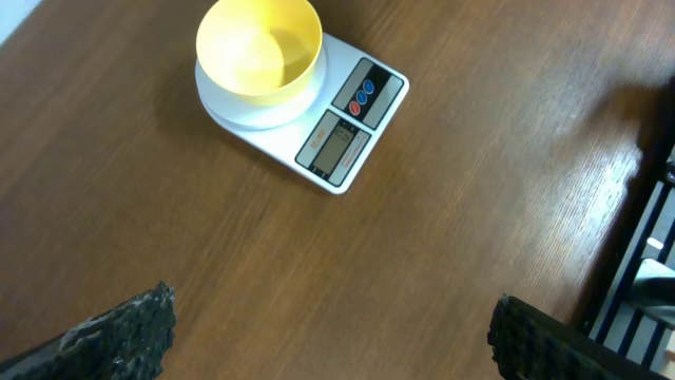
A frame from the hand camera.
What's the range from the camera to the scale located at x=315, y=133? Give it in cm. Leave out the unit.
36.1
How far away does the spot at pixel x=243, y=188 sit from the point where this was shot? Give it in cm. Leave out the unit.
37.4
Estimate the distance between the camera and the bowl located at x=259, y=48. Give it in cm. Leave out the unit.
36.5
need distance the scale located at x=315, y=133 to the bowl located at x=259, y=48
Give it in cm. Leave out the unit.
11.0
